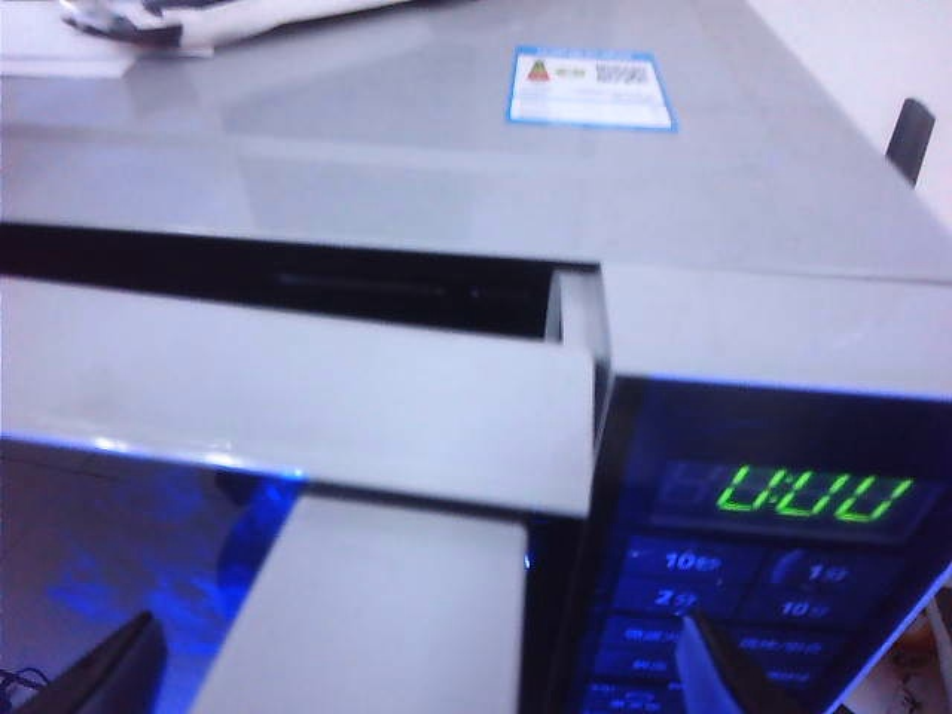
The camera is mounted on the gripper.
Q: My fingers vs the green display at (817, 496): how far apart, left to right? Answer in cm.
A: Around 6.9 centimetres right.
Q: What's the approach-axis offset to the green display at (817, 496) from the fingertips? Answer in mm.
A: 31 millimetres.
